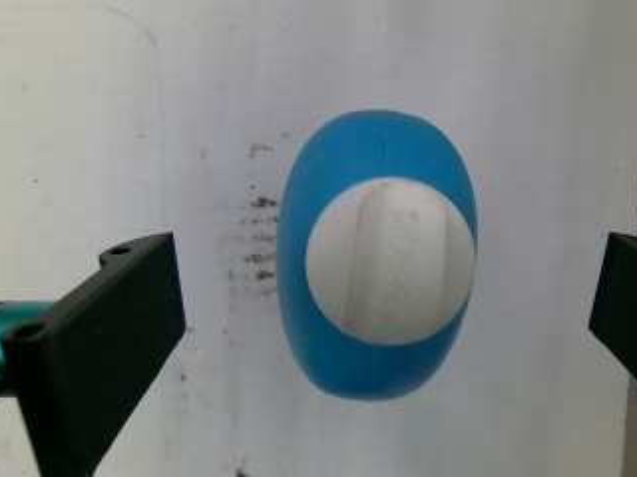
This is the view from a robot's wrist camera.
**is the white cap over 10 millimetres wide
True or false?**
True.

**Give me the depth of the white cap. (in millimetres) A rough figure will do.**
74 millimetres.

